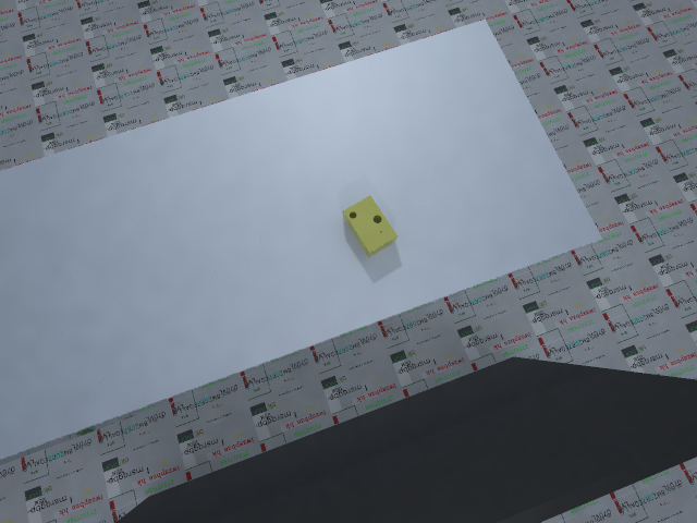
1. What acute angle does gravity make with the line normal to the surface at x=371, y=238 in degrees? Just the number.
0
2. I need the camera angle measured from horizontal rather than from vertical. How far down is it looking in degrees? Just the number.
78
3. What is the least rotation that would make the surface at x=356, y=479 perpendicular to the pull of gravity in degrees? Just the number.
90
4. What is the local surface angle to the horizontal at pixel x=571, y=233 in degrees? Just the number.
0
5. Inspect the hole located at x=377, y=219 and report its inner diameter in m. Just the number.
0.02
